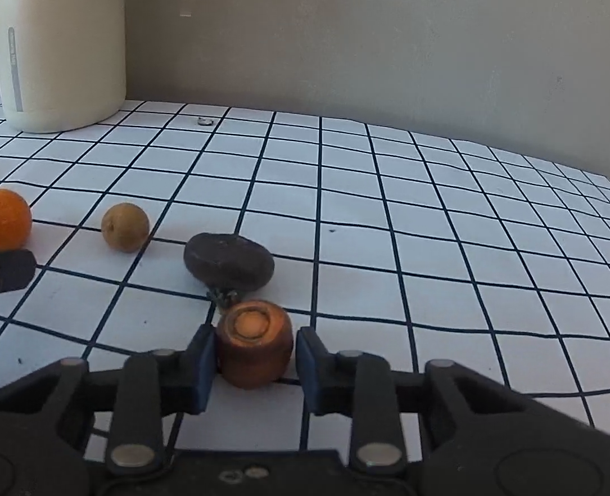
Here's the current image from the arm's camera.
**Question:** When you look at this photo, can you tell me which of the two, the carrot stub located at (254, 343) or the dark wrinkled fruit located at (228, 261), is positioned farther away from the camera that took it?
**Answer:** the dark wrinkled fruit

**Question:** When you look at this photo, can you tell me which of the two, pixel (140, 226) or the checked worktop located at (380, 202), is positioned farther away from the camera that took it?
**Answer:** the checked worktop located at (380, 202)

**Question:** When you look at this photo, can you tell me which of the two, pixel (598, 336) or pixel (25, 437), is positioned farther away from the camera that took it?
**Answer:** pixel (598, 336)

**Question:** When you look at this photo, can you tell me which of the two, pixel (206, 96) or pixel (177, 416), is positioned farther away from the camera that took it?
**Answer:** pixel (206, 96)

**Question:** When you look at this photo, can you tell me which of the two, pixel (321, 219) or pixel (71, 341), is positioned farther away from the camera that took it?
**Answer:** pixel (321, 219)

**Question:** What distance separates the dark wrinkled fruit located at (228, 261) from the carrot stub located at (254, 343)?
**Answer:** 6.1 cm

